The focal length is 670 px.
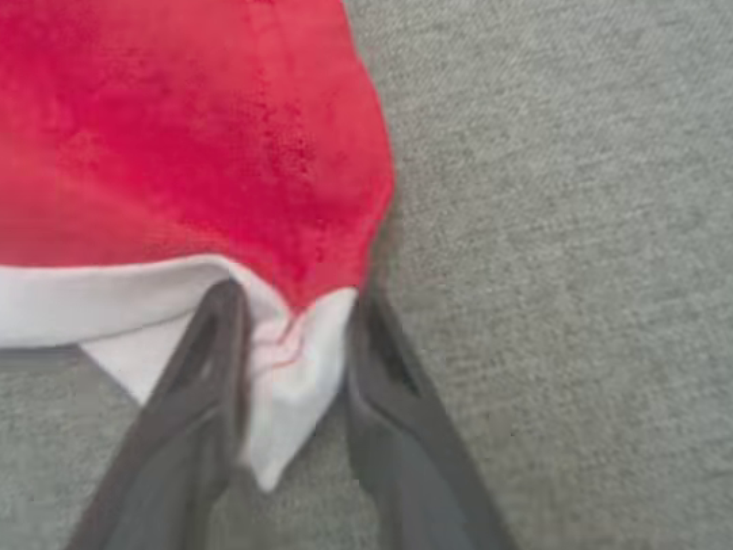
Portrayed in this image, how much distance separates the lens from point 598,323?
94 mm

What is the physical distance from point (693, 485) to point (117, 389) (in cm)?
8.3

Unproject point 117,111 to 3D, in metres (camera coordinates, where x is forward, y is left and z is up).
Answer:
(0.112, 0.043, 0.028)

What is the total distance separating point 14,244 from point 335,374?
5.8cm

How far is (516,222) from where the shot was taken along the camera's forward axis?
0.100 metres

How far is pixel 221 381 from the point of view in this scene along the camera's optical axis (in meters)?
0.081

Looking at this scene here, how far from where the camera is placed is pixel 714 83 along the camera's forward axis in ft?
0.347

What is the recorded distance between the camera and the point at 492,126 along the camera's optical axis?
108 mm

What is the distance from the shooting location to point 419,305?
98 mm

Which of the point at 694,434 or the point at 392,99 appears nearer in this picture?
the point at 694,434

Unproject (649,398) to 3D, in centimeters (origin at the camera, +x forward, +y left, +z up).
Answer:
(9.2, -3.8, -1.7)

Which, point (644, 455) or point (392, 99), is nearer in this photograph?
point (644, 455)

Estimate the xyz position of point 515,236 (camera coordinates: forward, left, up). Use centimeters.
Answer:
(9.9, -2.2, 0.6)

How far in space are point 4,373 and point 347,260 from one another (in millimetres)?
58

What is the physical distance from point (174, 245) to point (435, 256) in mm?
41

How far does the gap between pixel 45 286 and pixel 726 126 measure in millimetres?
107

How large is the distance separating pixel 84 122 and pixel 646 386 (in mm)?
98

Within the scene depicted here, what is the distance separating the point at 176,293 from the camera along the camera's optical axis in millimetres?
103

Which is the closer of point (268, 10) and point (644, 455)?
point (644, 455)

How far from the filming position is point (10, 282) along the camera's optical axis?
0.342 feet

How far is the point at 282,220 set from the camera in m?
0.105
